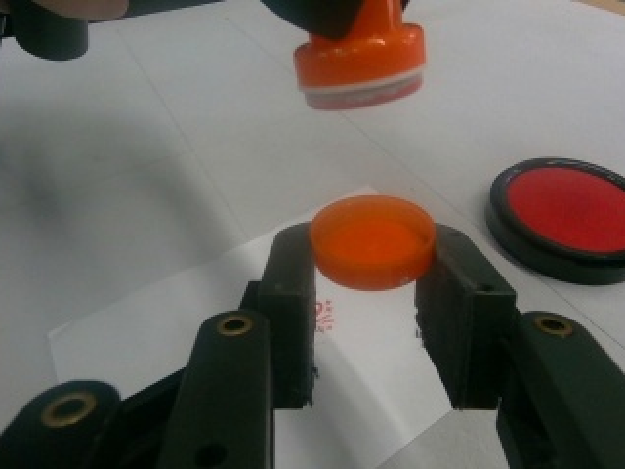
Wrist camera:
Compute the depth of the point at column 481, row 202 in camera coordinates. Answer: 200 mm
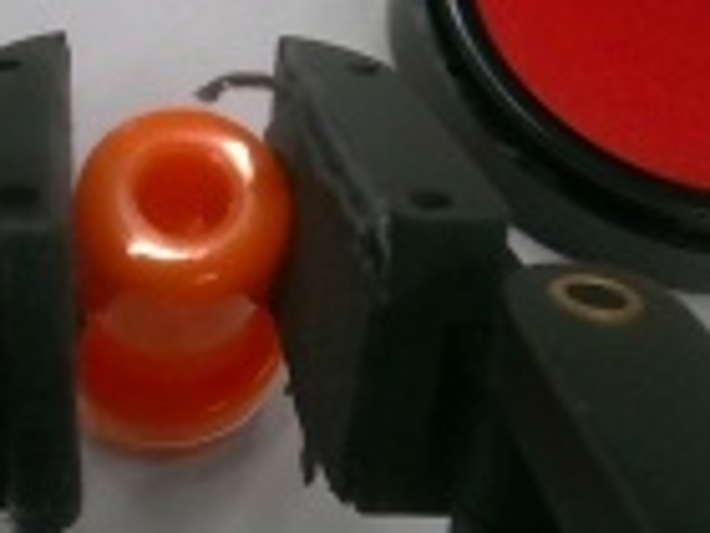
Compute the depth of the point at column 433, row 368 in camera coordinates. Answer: 88 mm
